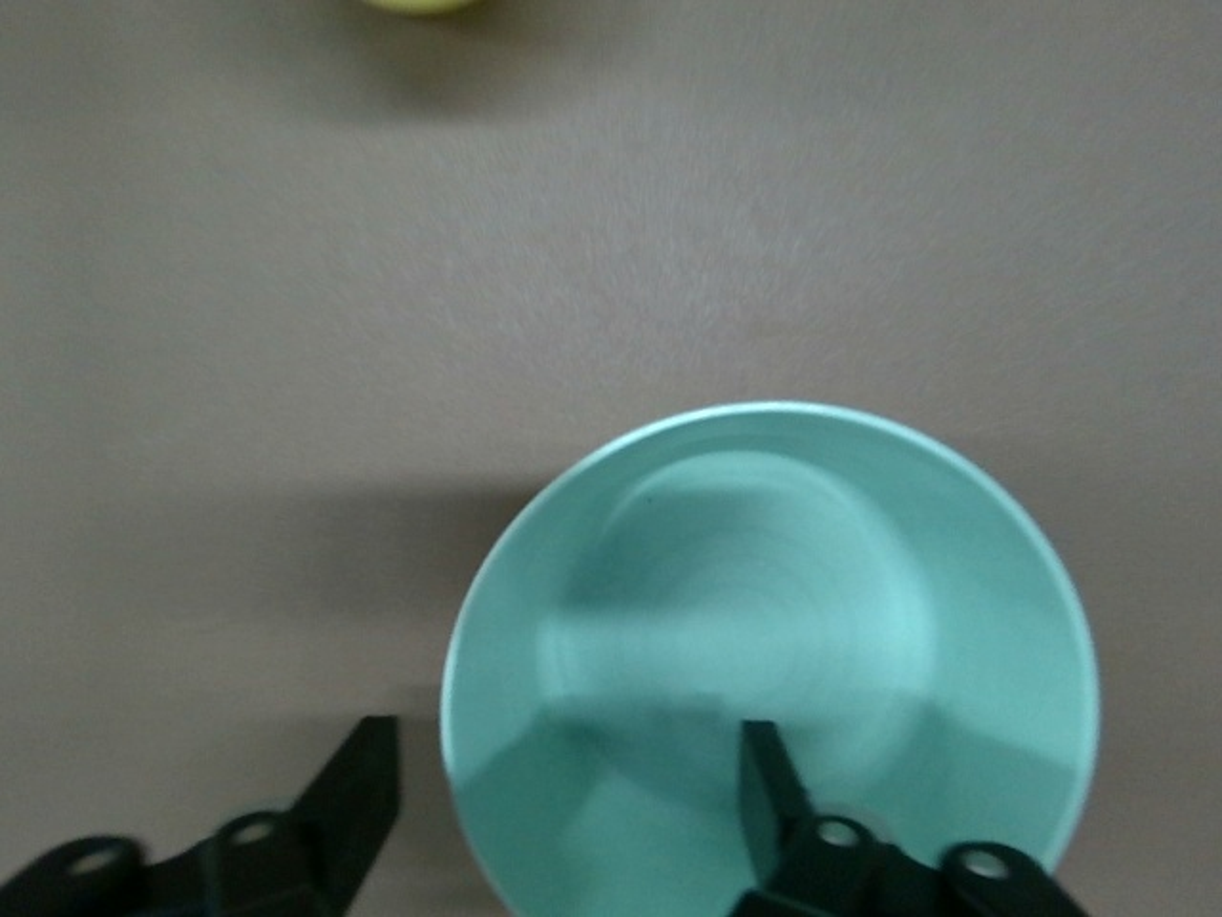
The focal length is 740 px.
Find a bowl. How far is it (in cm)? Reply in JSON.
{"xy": [774, 631], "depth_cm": 16.8}
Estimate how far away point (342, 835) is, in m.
0.12
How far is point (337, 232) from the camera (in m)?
0.17
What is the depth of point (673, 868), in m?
0.15
